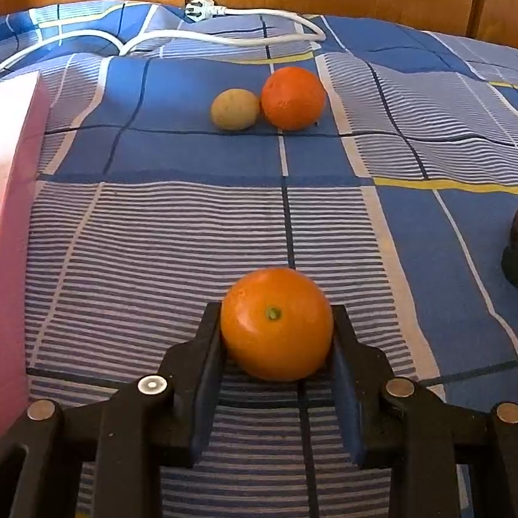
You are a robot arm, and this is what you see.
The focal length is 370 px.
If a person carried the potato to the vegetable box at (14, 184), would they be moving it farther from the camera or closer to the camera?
Closer.

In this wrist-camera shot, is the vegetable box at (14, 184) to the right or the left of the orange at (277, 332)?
Left.

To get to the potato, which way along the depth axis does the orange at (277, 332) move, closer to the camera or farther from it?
Farther.

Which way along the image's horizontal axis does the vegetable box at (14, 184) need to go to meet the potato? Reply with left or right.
Right.

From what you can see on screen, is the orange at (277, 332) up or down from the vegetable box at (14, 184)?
Down.

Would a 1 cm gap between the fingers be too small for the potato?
Yes.

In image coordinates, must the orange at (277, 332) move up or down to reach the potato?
Up.

